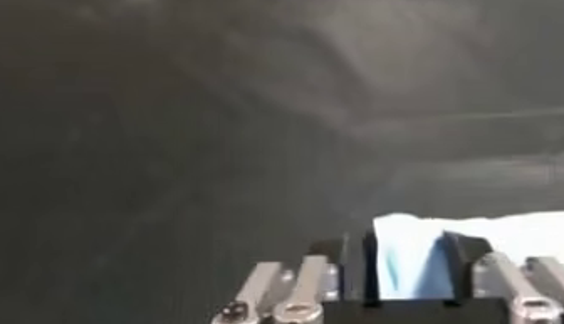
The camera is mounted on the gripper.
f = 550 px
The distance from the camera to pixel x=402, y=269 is 9.6 inches.
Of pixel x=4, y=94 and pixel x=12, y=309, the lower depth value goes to pixel x=12, y=309.
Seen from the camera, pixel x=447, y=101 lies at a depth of 11.7 inches.
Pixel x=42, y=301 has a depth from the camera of 8.9 inches.
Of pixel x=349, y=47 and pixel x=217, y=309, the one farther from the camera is pixel x=349, y=47.
